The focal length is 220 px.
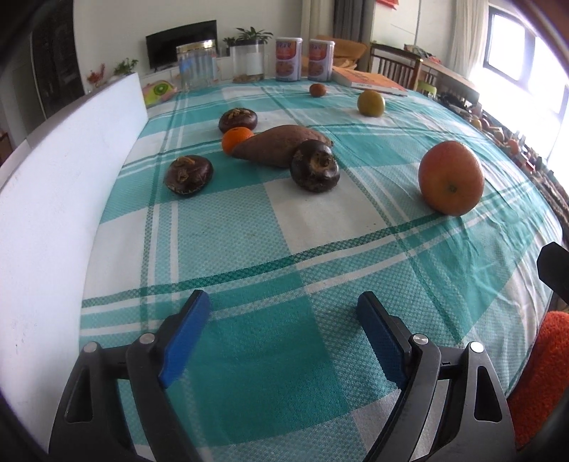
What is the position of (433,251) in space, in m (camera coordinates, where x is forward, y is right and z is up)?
(0.140, 0.117, -0.012)

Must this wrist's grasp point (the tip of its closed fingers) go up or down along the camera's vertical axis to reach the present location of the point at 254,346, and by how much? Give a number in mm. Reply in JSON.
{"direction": "down", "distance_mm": 22}

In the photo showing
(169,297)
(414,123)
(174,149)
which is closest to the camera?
(169,297)

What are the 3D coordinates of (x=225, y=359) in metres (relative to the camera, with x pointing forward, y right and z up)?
(0.098, -0.029, -0.064)

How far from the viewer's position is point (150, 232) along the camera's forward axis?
14.7 centimetres

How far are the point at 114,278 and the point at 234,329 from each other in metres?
0.097

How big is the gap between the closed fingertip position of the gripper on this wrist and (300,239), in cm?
3.8

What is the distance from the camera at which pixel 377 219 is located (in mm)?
158

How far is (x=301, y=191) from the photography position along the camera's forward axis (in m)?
0.176

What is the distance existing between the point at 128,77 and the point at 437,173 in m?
0.401

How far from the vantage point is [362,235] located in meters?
0.149

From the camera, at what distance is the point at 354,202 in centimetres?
17.0

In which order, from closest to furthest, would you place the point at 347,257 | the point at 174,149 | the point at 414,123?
the point at 347,257 → the point at 174,149 → the point at 414,123

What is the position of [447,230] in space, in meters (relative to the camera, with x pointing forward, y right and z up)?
(0.153, 0.147, 0.004)

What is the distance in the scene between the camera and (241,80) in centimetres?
42.8

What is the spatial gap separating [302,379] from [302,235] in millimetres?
91

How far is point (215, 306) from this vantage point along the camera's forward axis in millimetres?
116

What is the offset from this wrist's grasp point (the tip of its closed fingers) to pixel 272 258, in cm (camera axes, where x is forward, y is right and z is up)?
(0.7, -0.5, 2.0)

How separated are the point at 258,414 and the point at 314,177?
15.9cm

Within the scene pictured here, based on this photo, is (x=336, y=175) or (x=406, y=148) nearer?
(x=336, y=175)

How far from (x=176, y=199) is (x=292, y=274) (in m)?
0.116

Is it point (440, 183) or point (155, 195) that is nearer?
point (440, 183)

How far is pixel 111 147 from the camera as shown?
0.587ft

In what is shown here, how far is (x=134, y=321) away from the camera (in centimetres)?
10.5

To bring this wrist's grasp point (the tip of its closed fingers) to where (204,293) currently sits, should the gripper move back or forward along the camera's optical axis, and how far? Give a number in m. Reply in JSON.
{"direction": "back", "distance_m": 0.020}

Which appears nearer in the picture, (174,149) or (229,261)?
(229,261)

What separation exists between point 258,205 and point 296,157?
4.8cm
